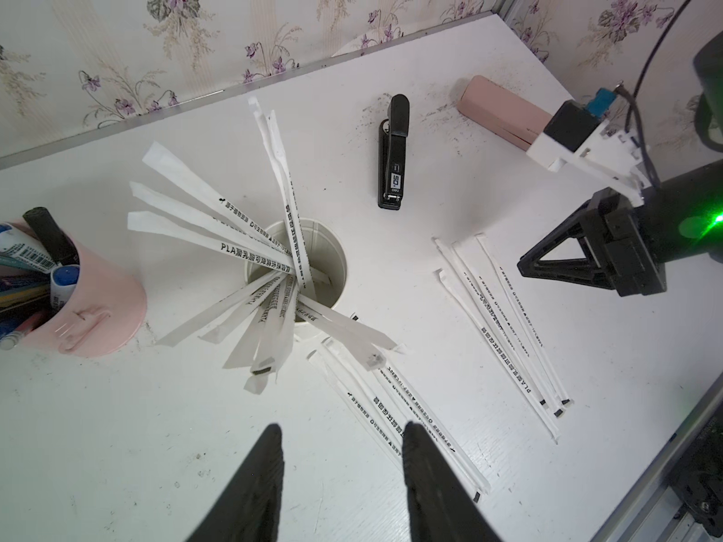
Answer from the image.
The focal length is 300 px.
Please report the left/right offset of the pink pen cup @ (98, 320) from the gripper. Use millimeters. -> 222 to the left
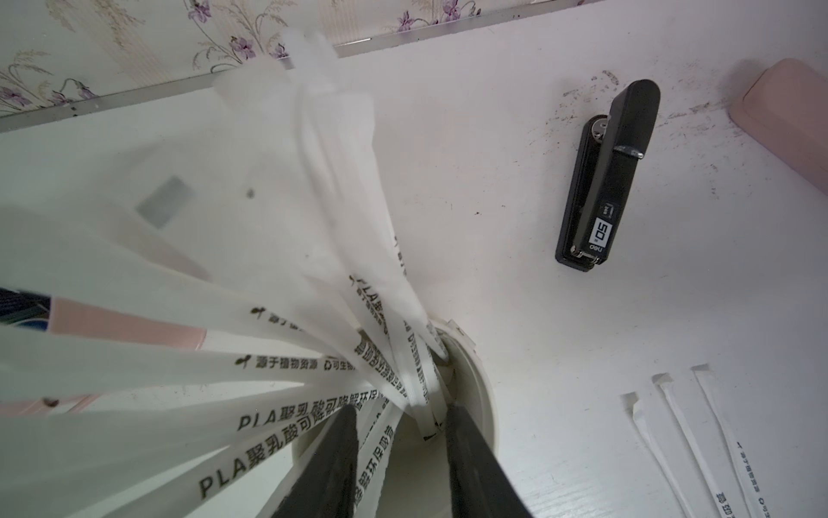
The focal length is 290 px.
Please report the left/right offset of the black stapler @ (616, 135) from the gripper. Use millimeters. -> 170 to the right
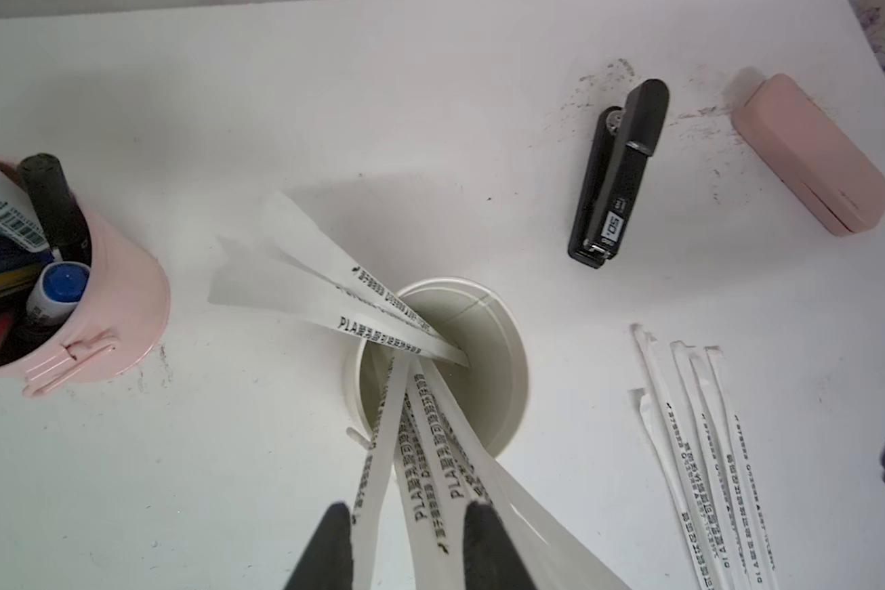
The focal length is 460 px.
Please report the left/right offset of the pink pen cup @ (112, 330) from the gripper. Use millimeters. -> 162 to the left
